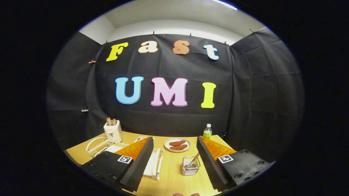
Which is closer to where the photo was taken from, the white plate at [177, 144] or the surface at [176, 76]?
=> the white plate at [177, 144]
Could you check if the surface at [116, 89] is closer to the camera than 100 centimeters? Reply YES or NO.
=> YES
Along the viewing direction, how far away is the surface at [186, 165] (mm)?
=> approximately 328 millimeters
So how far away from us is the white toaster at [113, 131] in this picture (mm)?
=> approximately 497 millimeters
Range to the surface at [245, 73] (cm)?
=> approximately 74.6 centimeters
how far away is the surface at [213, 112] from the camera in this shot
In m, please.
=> approximately 0.905 meters
